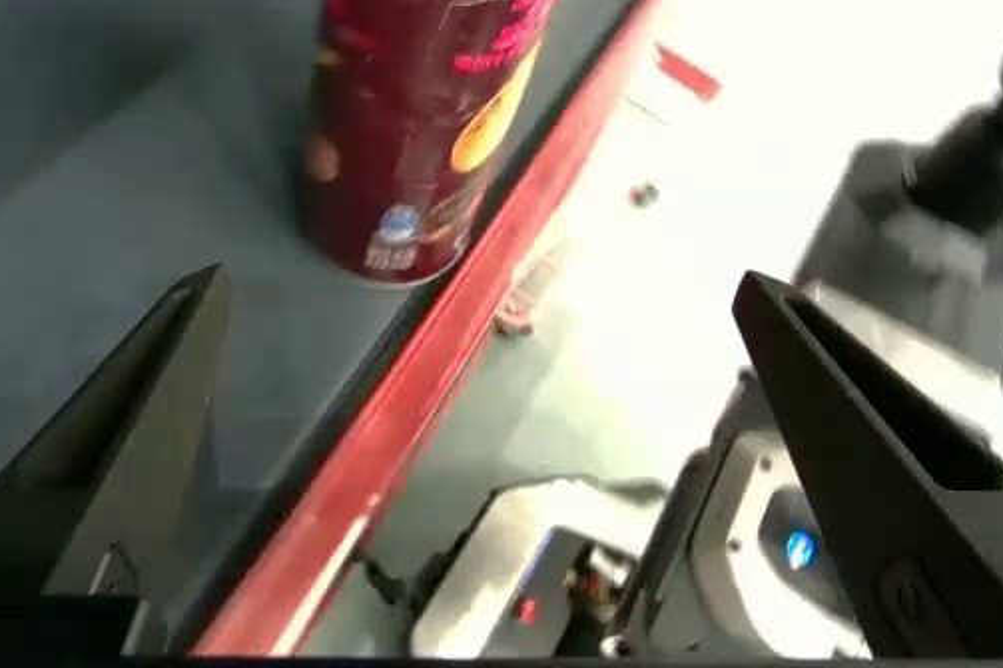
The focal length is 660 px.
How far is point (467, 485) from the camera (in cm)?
121.8
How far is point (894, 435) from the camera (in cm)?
8.8
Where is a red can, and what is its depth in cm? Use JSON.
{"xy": [435, 12], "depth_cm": 14.6}
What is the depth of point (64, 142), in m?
0.24
